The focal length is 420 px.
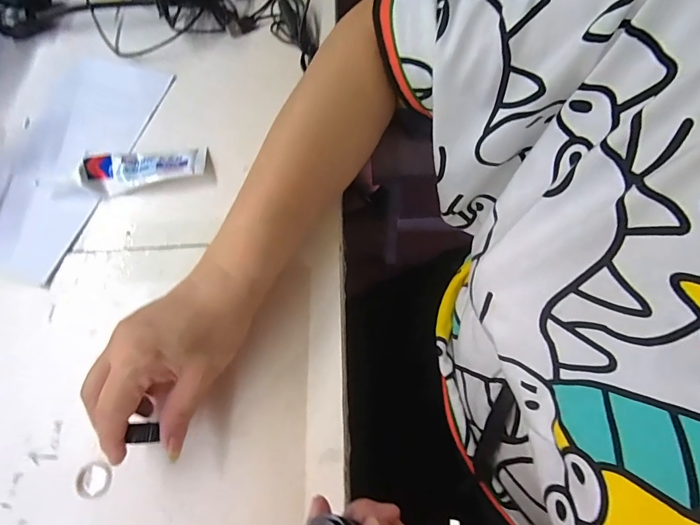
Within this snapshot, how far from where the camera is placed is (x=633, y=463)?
0.212 m

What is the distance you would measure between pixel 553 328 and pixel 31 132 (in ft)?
1.623

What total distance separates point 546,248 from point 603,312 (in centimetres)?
4.4

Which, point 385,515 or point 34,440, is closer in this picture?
point 385,515

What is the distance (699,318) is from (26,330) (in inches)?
17.42

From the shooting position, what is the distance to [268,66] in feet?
1.386

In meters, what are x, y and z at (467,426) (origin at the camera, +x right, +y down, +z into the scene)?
(0.097, 0.135, 0.344)

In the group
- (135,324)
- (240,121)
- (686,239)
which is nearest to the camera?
(686,239)

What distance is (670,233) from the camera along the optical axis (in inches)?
7.39

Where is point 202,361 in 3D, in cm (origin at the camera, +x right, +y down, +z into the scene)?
(-9.3, 6.2, 26.2)

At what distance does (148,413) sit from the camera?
0.952 ft

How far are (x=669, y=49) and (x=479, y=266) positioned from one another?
5.78 inches

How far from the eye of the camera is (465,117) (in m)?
0.273

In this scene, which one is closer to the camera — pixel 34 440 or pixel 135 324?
pixel 135 324

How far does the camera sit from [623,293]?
8.32 inches

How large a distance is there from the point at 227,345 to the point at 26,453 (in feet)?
0.583

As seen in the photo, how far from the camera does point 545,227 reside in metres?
0.232

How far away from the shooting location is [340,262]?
0.342m

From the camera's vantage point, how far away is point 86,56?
1.460 feet

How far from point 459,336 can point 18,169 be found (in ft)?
1.433

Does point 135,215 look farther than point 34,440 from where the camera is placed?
Yes

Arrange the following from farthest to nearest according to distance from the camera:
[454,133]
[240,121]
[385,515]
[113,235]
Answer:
1. [240,121]
2. [113,235]
3. [454,133]
4. [385,515]

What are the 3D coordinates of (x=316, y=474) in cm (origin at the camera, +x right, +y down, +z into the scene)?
(-2.2, 14.3, 28.1)
